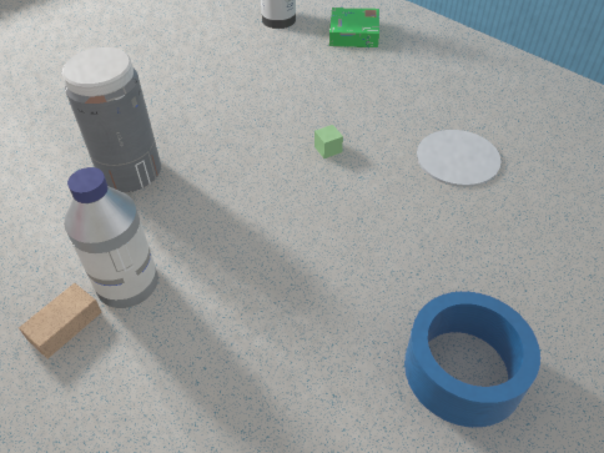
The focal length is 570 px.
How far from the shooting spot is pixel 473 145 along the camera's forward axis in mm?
701

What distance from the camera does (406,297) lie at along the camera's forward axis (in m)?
0.562

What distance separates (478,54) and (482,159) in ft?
0.765

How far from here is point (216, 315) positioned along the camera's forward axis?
0.550 m

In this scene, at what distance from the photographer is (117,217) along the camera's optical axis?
0.483 meters

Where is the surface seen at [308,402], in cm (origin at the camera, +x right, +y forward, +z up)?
(0.6, 49.2, -15.1)

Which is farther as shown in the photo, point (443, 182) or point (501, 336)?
point (443, 182)

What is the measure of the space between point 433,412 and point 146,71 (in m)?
0.609

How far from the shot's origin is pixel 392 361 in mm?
518

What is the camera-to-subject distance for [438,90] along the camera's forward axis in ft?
2.563

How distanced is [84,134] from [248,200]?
0.191m

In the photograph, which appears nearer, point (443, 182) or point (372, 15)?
point (443, 182)

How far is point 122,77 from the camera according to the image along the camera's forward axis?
557 millimetres

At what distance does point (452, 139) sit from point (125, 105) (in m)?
0.390

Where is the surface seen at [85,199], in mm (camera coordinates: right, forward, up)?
(-178, 462, 23)

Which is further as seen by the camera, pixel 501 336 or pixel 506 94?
pixel 506 94

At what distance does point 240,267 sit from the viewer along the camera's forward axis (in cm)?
58.7
